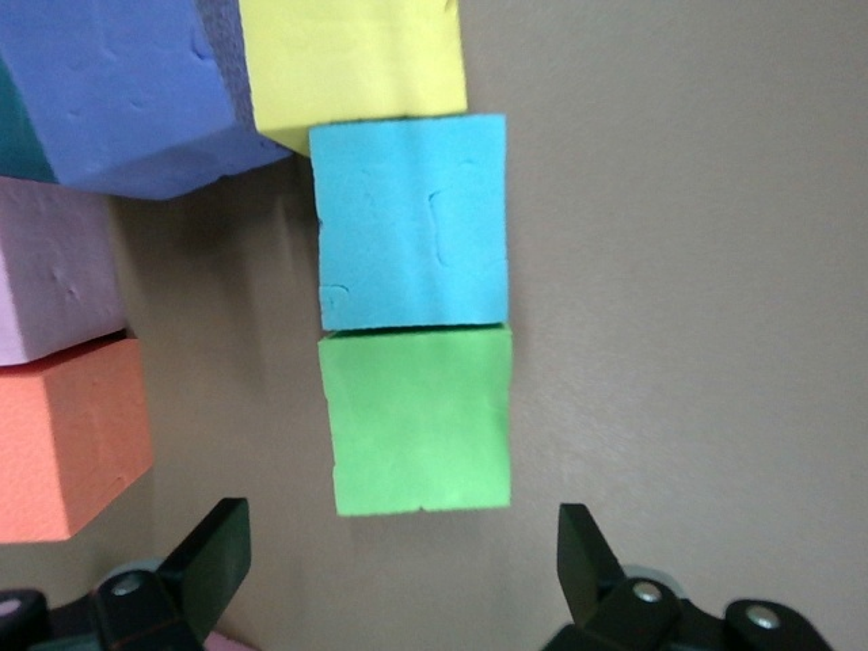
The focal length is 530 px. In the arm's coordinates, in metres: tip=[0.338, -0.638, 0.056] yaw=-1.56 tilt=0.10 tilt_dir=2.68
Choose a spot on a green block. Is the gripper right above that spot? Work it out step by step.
Green block: pixel (417, 396)
Where the gripper would land: (408, 514)
Offset right in the image ≈ 0.003 m
Offset up in the image ≈ 0.040 m
Image right, in the arm's axes = (cos(yaw), sin(yaw)) = (cos(-1.56), sin(-1.56)) = (0.011, -1.000)
Image up, in the arm's axes = (-sin(yaw), cos(yaw)) = (1.000, 0.011)
Move = offset right × image right + offset up × image up = 0.003 × (0.011, -1.000) + 0.040 × (1.000, 0.011) = (0.040, -0.003) m
Target = tip + move = (0.338, -0.638) + (0.040, -0.003) = (0.378, -0.641) m
Distance to move = √(0.040² + (-0.003)²) = 0.040 m
Lined up (within 0.02 m)? 0.040 ≥ 0.02, so no
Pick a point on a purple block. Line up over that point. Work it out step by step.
Purple block: pixel (58, 284)
Where the gripper would land: (408, 514)
Offset right in the image ≈ -0.126 m
Offset up in the image ≈ 0.075 m
Image right, in the arm's axes = (cos(yaw), sin(yaw)) = (cos(-1.56), sin(-1.56)) = (0.011, -1.000)
Image up, in the arm's axes = (-sin(yaw), cos(yaw)) = (1.000, 0.011)
Move = offset right × image right + offset up × image up = -0.126 × (0.011, -1.000) + 0.075 × (1.000, 0.011) = (0.074, 0.127) m
Target = tip + move = (0.338, -0.638) + (0.074, 0.127) = (0.412, -0.511) m
Distance to move = √(0.074² + 0.127²) = 0.147 m
Lined up already (within 0.02 m)? 0.147 ≥ 0.02, so no
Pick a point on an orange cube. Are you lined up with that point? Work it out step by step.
Orange cube: pixel (73, 414)
Where the gripper would land: (408, 514)
Offset right in the image ≈ -0.119 m
Offset up in the image ≈ 0.030 m
Image right, in the arm's axes = (cos(yaw), sin(yaw)) = (cos(-1.56), sin(-1.56)) = (0.011, -1.000)
Image up, in the arm's axes = (-sin(yaw), cos(yaw)) = (1.000, 0.011)
Move = offset right × image right + offset up × image up = -0.119 × (0.011, -1.000) + 0.030 × (1.000, 0.011) = (0.029, 0.119) m
Target = tip + move = (0.338, -0.638) + (0.029, 0.119) = (0.367, -0.519) m
Distance to move = √(0.029² + 0.119²) = 0.122 m
Lined up (within 0.02 m)? 0.122 ≥ 0.02, so no
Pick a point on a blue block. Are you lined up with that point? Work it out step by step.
Blue block: pixel (411, 193)
Where the gripper would land: (408, 514)
Offset right in the image ≈ 0.003 m
Offset up in the image ≈ 0.103 m
Image right, in the arm's axes = (cos(yaw), sin(yaw)) = (cos(-1.56), sin(-1.56)) = (0.011, -1.000)
Image up, in the arm's axes = (-sin(yaw), cos(yaw)) = (1.000, 0.011)
Move = offset right × image right + offset up × image up = 0.003 × (0.011, -1.000) + 0.103 × (1.000, 0.011) = (0.103, -0.002) m
Target = tip + move = (0.338, -0.638) + (0.103, -0.002) = (0.441, -0.640) m
Distance to move = √(0.103² + (-0.002)²) = 0.103 m
Lined up (within 0.02 m)? 0.103 ≥ 0.02, so no
